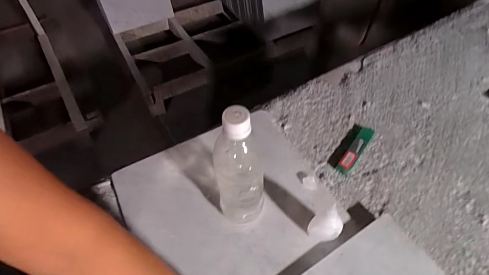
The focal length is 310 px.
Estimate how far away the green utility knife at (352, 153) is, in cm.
55.4
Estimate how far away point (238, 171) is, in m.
0.377
